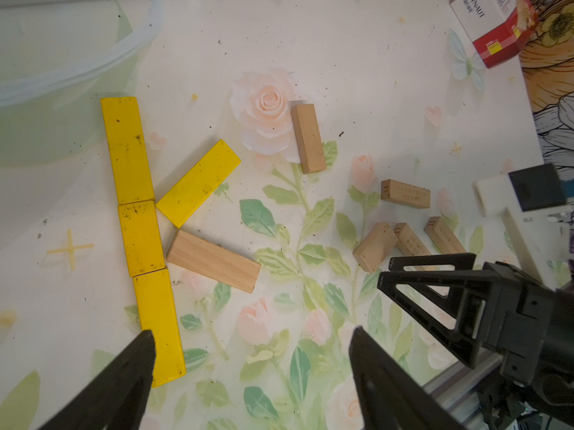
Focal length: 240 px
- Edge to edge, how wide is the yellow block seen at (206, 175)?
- 2.9cm
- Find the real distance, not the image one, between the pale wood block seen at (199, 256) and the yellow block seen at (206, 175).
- 7.3cm
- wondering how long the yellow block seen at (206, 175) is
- 8.9cm
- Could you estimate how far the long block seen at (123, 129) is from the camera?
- 21.5cm
